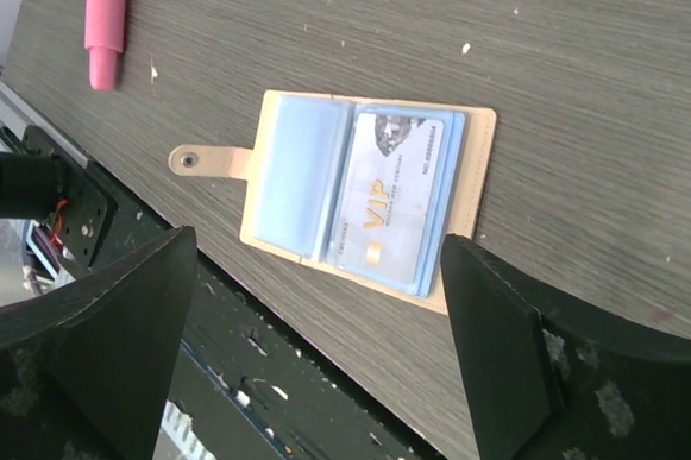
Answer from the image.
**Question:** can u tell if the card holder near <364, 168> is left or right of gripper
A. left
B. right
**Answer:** B.

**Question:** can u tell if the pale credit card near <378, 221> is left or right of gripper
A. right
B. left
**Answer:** A.

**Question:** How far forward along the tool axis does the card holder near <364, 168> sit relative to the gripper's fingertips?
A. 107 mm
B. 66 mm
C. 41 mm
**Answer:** A.

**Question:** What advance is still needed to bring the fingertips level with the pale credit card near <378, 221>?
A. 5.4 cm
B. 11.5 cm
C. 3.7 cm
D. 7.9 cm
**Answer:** D.

